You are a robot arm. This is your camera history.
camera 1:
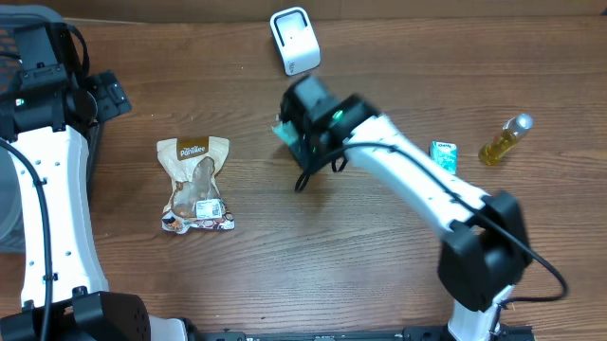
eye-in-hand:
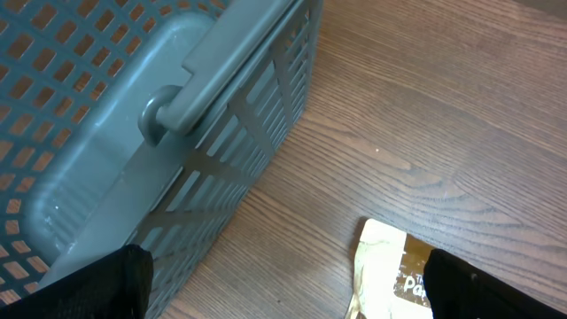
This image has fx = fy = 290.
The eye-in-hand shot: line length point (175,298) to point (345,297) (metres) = 0.204
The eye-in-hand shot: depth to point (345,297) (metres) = 0.327
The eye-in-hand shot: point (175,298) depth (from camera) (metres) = 0.350
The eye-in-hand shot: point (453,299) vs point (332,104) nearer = point (453,299)
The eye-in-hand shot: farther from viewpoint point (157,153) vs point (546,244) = point (546,244)
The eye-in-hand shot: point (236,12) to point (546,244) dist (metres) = 0.397
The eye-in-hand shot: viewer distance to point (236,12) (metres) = 0.093
